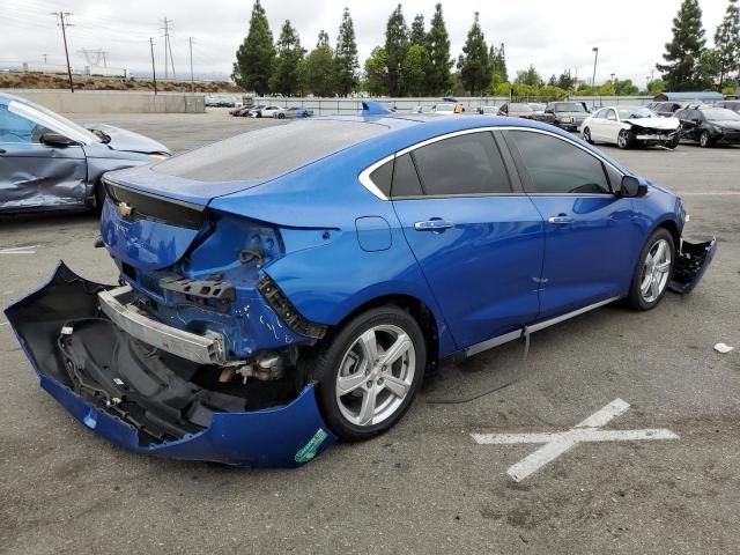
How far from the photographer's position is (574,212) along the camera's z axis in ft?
13.3

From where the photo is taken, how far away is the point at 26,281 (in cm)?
581

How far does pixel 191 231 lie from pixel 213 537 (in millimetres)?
1286

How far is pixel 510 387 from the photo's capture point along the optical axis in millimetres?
3828

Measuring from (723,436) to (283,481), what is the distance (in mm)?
2250

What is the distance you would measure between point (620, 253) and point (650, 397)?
119 centimetres

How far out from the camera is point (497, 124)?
12.5 ft

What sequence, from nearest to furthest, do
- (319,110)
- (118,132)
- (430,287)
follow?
(430,287) < (118,132) < (319,110)

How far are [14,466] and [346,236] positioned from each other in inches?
74.7

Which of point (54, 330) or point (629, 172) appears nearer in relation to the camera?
point (54, 330)

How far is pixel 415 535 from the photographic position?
2.54 meters

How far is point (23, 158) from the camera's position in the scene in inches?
297

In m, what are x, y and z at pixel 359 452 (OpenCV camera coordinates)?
(-0.05, 0.86, 3.12)

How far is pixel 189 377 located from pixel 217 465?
0.47 metres

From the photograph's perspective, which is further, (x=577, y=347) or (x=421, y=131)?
(x=577, y=347)

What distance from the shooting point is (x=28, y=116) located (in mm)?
7805

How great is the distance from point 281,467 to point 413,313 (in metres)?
1.02

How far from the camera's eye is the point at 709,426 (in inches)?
134

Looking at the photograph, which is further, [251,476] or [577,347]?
[577,347]

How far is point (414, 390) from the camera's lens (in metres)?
3.36

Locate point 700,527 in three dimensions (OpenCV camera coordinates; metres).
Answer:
(1.34, 1.01, 2.58)

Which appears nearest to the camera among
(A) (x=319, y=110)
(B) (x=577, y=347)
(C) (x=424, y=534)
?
(C) (x=424, y=534)

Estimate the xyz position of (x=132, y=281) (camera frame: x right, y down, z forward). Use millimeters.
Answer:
(-1243, 21, 3332)
